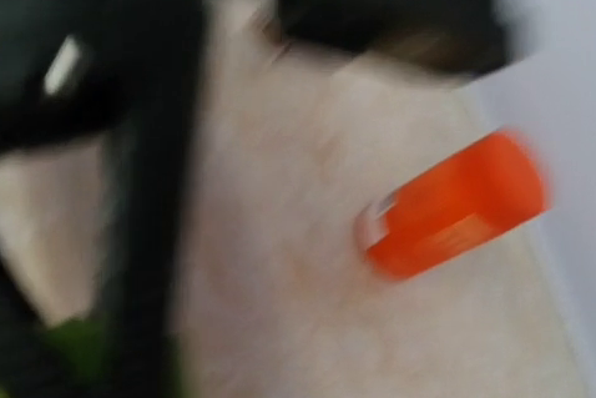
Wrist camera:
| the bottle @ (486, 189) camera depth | 31 centimeters. |
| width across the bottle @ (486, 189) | 5 centimeters. |
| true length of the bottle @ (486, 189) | 11 centimeters. |
